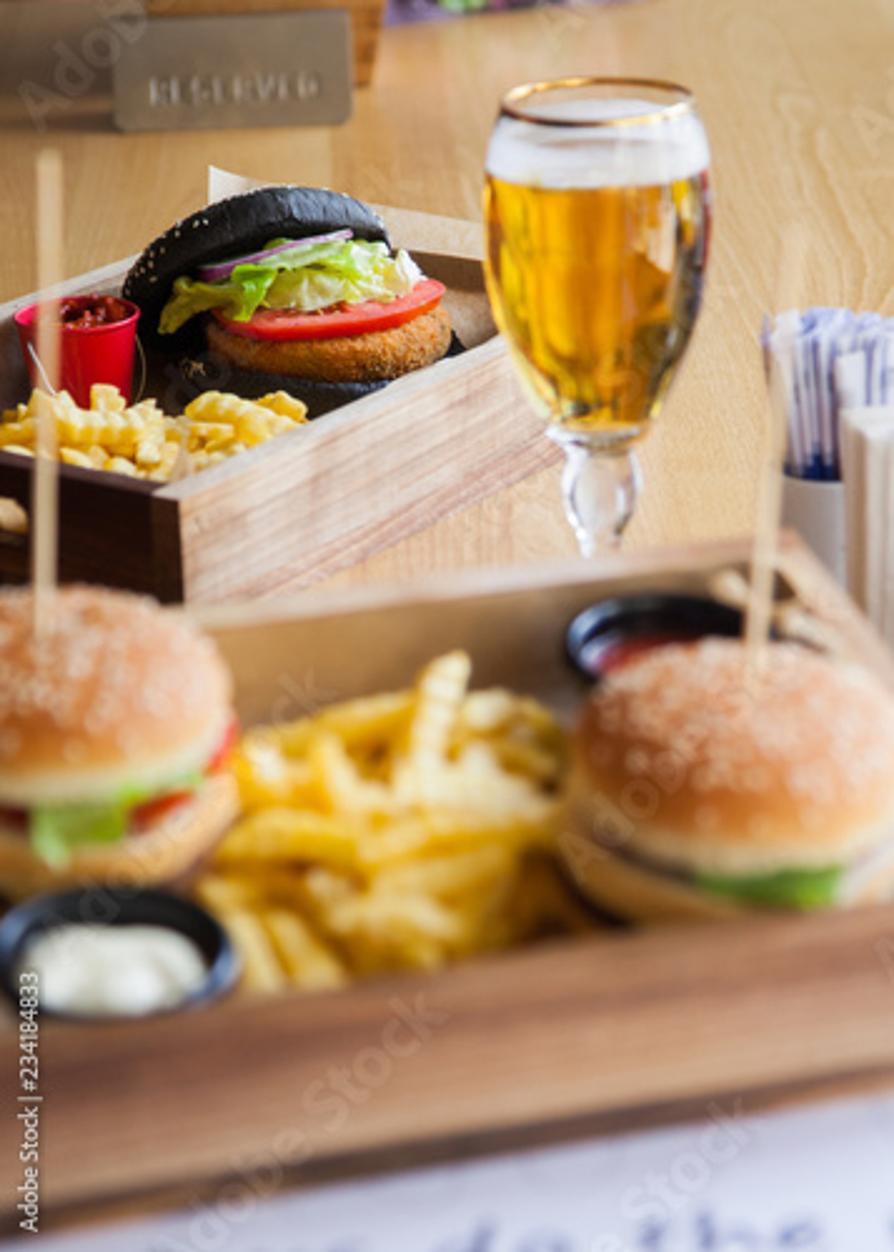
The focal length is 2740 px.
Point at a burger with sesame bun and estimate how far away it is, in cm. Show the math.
Location: (289, 299)
Edge pixels: (126, 279), (449, 319)
Size in the image = √((449 − 126)² + (319 − 279)²) = 325 px
True size ≈ 11.7 cm
Depth = focal length × true size / size in the image = 2740 × 11.7 / 325 = 98.6 cm
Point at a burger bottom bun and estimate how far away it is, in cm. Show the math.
Location: (269, 381)
Edge pixels: (169, 381), (462, 351)
Size in the image = √((462 − 169)² + (381 − 351)²) = 295 px
True size ≈ 10.5 cm
Depth = focal length × true size / size in the image = 2740 × 10.5 / 295 = 97.5 cm
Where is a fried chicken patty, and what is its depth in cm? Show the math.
Location: (339, 351)
Edge pixels: (211, 356), (449, 344)
Size in the image = √((449 − 211)² + (356 − 344)²) = 238 px
True size ≈ 8.4 cm
Depth = focal length × true size / size in the image = 2740 × 8.4 / 238 = 96.7 cm
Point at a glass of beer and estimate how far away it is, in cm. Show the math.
Location: (599, 269)
Edge pixels: (594, 78), (599, 549)
Size in the image = √((599 − 594)² + (549 − 78)²) = 471 px
True size ≈ 13.5 cm
Depth = focal length × true size / size in the image = 2740 × 13.5 / 471 = 78.5 cm
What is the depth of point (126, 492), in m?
0.829
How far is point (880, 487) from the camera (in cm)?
75.6
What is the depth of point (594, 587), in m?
0.750
